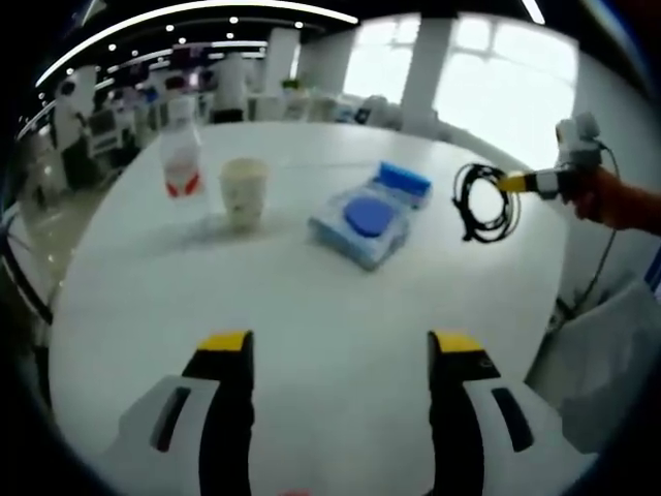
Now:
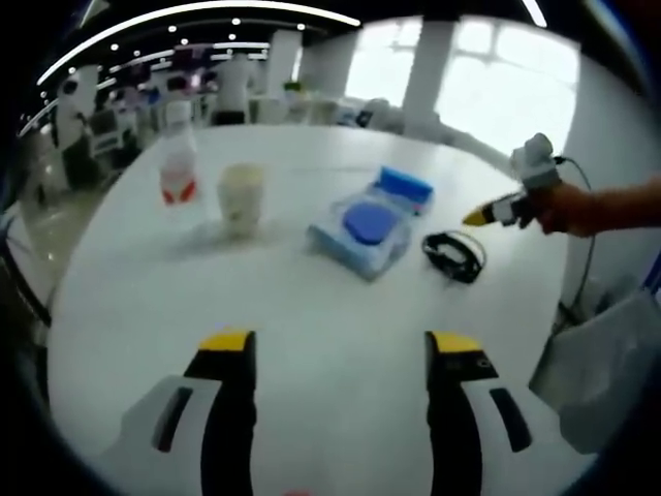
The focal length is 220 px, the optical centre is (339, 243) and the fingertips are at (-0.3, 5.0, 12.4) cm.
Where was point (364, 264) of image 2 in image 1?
[364, 256]
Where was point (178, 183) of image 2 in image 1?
[183, 176]
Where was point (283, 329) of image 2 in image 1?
[283, 322]
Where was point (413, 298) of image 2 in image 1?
[412, 289]
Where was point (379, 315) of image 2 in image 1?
[379, 306]
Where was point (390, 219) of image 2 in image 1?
[389, 212]
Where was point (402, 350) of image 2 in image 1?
[402, 345]
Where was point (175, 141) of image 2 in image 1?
[179, 136]
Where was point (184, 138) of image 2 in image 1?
[188, 133]
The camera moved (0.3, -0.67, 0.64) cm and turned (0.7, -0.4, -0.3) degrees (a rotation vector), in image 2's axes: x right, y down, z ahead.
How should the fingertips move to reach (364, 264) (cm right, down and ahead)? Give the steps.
Same point in image 1: (364, 256)
Lens distortion: small
With the camera's turn undone = (364, 256) rotated by (-0.7, 0.4, 0.3) degrees = (366, 259)
Parallax in y = 259 - 264 = -5 px, too small to triangulate
Depth: about 25.6 cm
Right of the camera = (x - centre x) * depth / focal length = (364 - 339) * 25.6 / 220 = 2.9 cm
Down from the camera = (y - centre y) * depth / focal length = (264 - 243) * 25.6 / 220 = 2.4 cm
Offset = (right, down, depth) - fingertips = (2.9, 2.4, 25.6) - (-0.3, 5.0, 12.4) = (3.2, -2.6, 13.2) cm
Would closing now pinch that exact spot? no
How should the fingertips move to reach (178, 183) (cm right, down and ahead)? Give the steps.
Same point in image 1: (183, 176)
Lens distortion: too large to triangulate
Depth: about 18.2 cm
Right of the camera: about -17.2 cm
Down from the camera: about -6.4 cm
Offset = (right, down, depth) - fingertips = (-17.2, -6.4, 18.2) - (-0.3, 5.0, 12.4) = (-16.9, -11.4, 5.8) cm
Would closing now pinch that exact spot? no
